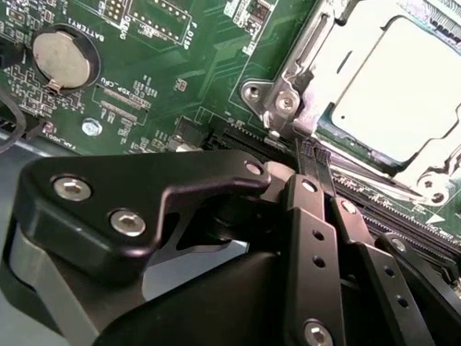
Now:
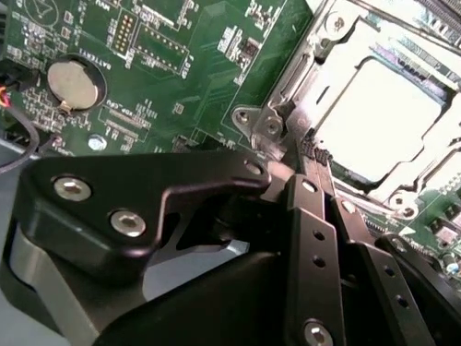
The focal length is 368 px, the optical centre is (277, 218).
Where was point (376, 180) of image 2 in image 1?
[404, 160]
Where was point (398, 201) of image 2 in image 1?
[428, 184]
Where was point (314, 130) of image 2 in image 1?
[334, 105]
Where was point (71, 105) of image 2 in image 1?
[61, 84]
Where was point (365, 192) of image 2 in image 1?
[390, 175]
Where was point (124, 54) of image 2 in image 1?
[118, 23]
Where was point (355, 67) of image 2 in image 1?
[381, 28]
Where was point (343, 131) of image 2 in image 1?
[367, 104]
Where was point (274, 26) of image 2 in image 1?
out of view
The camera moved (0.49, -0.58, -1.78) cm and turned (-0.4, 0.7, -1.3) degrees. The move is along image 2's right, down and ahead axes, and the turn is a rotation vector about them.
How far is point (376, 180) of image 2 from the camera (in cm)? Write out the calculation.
Same point in image 1: (404, 160)
Lens distortion: small
Without the rotation = (404, 160) rotated by (0.4, -0.7, 1.3) degrees = (400, 160)
Disparity in x = 400 - 376 = 24 px
Pixels from centre = 400 - 277 = 123 px
Depth = (focal length × move right - pixels from centre × move ahead) / disparity = (368 × 0.49 - 123 × (-1.78)) / 24 = (180.32 - (-218.94)) / 24 = 399.26 / 24 = 16.6 cm
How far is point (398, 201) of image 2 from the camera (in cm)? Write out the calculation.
Same point in image 1: (428, 184)
Lens distortion: small
Without the rotation = (428, 184) rotated by (0.4, -0.7, 1.3) degrees = (424, 185)
Disparity in x = 424 - 398 = 26 px
Pixels from centre = 424 - 277 = 147 px
Depth = (focal length × move right - pixels from centre × move ahead) / disparity = (368 × 0.49 - 147 × (-1.78)) / 26 = (180.32 - (-261.66)) / 26 = 441.98 / 26 = 17.0 cm
